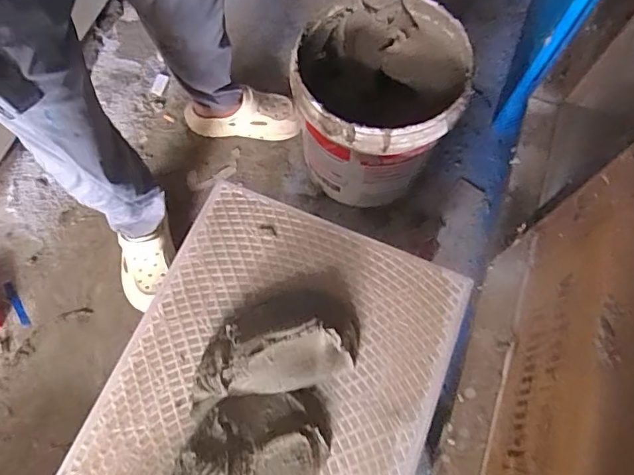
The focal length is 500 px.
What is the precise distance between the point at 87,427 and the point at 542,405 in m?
0.60

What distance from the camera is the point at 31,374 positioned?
3.383 feet

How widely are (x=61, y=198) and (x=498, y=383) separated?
3.334ft

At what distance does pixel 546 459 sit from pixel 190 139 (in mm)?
1008

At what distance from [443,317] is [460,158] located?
669mm

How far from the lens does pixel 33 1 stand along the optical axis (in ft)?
1.64

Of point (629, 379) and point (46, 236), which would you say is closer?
point (629, 379)

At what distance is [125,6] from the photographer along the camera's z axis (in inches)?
54.09

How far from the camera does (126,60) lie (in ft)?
4.30

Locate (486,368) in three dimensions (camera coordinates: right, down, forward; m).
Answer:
(0.286, 0.222, 0.872)

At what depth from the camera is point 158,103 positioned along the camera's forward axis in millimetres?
1280

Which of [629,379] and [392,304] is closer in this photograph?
[629,379]

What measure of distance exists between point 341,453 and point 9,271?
0.89 m

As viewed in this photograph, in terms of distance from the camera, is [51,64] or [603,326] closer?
[51,64]

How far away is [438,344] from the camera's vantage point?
69.4cm

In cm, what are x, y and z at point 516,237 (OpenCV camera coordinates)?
(31.6, -0.1, 81.1)

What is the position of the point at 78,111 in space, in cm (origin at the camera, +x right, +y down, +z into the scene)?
(-29.0, -15.3, 58.9)

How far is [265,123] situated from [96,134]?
0.61m

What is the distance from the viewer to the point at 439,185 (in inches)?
48.72

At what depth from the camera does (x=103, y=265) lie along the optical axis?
110.8 centimetres

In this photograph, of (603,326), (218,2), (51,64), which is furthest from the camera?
(218,2)

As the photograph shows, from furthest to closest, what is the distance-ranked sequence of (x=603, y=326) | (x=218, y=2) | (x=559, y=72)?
(x=559, y=72) → (x=218, y=2) → (x=603, y=326)

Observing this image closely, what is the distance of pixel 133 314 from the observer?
3.488 ft
